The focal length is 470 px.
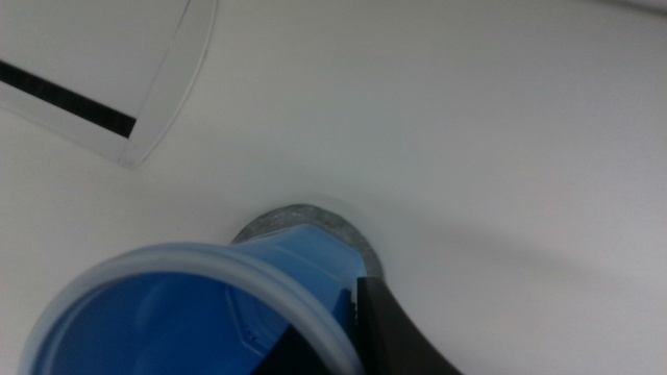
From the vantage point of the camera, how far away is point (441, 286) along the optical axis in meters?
0.22

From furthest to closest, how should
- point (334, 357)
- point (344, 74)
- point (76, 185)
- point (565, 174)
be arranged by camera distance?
1. point (76, 185)
2. point (344, 74)
3. point (565, 174)
4. point (334, 357)

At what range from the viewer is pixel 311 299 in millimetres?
102

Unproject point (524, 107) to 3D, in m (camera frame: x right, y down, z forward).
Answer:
(0.093, -0.038, 0.221)

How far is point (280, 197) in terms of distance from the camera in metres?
0.25

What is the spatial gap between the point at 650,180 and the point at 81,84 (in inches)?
12.43

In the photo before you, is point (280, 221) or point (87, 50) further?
point (87, 50)

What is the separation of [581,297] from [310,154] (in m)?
0.14

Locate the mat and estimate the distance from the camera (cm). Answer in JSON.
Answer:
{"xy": [303, 220], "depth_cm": 24.6}

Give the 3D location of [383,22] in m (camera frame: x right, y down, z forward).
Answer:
(0.029, -0.087, 0.245)

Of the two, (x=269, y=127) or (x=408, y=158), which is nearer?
(x=408, y=158)

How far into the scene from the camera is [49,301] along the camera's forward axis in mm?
276

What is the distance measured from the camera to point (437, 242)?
225 mm

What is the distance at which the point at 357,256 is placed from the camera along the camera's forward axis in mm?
232

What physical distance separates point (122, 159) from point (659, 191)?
280mm

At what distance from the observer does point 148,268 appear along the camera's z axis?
25.5 centimetres

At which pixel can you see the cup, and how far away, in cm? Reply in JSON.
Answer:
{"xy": [178, 319], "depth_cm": 15.2}

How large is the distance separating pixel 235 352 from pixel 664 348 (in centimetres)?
17.4

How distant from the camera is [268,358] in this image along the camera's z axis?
0.264 ft
